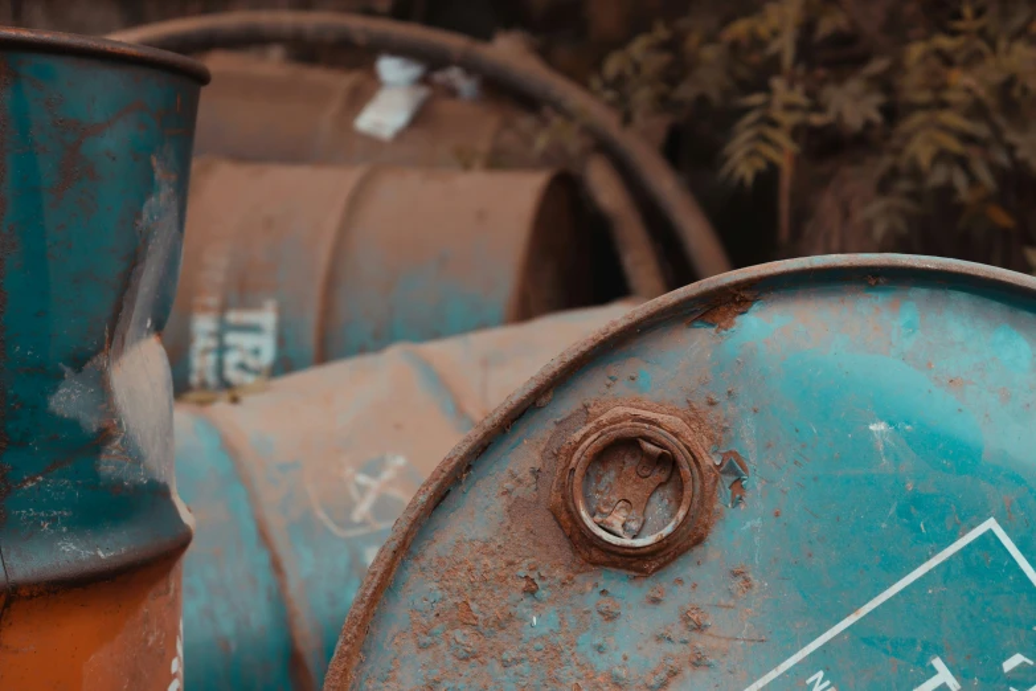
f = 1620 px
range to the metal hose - 197 cm
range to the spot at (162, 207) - 106 cm
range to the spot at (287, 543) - 129 cm
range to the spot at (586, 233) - 197 cm
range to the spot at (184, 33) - 192 cm
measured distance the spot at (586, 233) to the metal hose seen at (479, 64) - 24 cm
